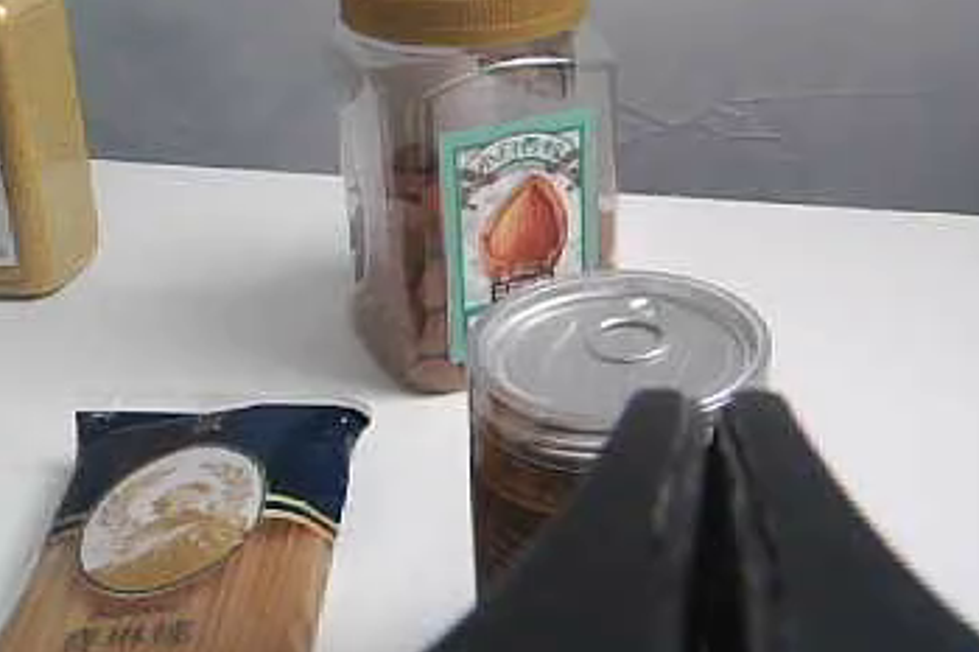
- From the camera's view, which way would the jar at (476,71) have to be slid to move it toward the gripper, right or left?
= right
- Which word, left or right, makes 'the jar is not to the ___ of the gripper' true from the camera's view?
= right
